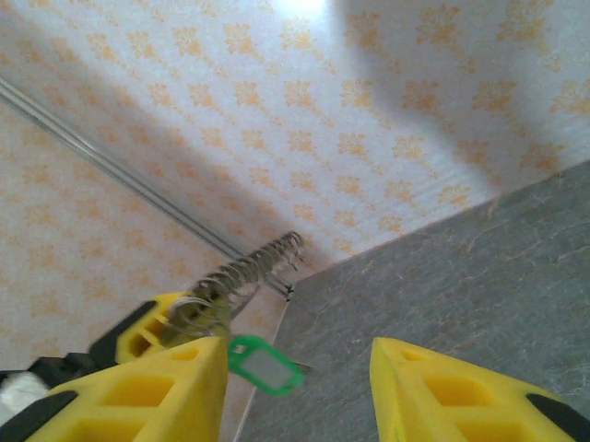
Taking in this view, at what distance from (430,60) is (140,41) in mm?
470

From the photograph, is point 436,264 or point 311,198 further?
point 311,198

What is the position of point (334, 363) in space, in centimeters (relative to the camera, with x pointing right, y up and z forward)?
(6.4, -26.3, 65.1)

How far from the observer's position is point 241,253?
3.208 ft

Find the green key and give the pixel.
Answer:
[263,367]

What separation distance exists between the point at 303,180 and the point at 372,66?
10.61 inches

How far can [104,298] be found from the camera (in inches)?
30.37

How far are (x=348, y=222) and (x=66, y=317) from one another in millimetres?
605

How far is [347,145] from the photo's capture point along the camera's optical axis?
62.5 centimetres

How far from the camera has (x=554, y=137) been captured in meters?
0.497

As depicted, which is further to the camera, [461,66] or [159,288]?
[159,288]

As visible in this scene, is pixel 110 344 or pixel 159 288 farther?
pixel 159 288

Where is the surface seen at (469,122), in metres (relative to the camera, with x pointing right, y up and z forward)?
(0.249, 0.140, 0.522)

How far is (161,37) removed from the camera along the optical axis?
58.5cm

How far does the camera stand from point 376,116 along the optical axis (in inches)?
22.26

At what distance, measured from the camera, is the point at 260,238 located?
92.1 centimetres

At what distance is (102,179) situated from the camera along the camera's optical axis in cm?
85.8

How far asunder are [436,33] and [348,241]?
0.467 meters

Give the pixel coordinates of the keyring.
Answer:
(250, 267)
